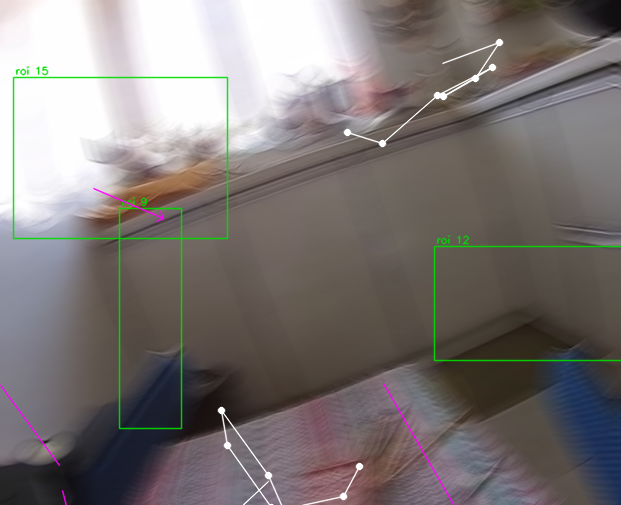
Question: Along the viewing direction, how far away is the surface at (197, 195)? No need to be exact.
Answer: approximately 1.3 m

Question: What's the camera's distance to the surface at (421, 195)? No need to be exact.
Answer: approximately 1.3 m

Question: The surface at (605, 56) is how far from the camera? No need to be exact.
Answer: approximately 0.6 m

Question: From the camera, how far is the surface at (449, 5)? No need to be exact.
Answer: approximately 1.6 m

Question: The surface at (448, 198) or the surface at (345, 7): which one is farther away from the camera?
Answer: the surface at (345, 7)

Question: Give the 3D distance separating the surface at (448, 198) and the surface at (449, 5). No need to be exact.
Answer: approximately 0.9 m

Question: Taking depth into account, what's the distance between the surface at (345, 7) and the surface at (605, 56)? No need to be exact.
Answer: approximately 1.4 m

